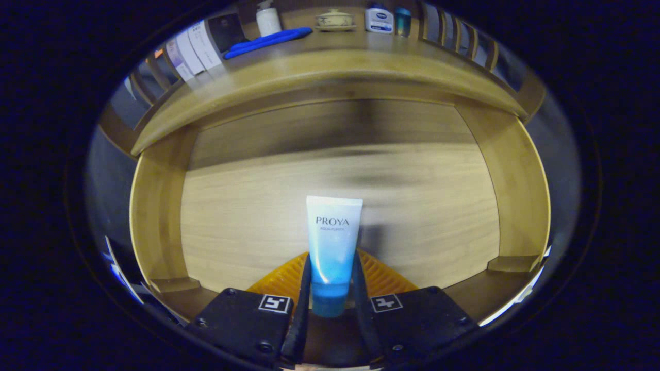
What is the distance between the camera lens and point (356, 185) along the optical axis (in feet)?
0.579

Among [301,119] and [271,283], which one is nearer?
[271,283]

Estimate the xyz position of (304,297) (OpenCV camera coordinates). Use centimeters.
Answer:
(-1.7, 7.3, 7.3)

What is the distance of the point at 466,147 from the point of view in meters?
0.186

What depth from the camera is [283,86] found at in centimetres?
8.9

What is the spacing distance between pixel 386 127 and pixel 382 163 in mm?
64

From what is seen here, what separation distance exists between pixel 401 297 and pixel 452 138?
0.803 ft

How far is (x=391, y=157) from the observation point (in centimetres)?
18.5

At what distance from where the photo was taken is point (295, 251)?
15.7 centimetres

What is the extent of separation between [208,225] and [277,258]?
0.363 feet

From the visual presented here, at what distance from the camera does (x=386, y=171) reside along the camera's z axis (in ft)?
0.590

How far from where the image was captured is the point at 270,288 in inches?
3.05

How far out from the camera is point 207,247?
15.6 centimetres

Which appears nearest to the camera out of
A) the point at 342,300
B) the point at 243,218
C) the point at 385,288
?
the point at 385,288

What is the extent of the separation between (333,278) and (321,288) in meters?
0.015

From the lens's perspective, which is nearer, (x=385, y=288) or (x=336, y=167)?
(x=385, y=288)

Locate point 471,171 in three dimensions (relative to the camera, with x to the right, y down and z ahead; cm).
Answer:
(19.4, -2.6, 17.4)

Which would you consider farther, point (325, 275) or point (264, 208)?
point (264, 208)

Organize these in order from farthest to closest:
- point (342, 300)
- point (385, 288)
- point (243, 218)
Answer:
point (243, 218), point (342, 300), point (385, 288)

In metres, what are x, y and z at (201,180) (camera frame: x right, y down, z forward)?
(-0.197, -0.012, 0.186)

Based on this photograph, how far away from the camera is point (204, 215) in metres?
0.170

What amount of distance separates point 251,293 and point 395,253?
0.140m

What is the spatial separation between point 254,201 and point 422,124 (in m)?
0.251
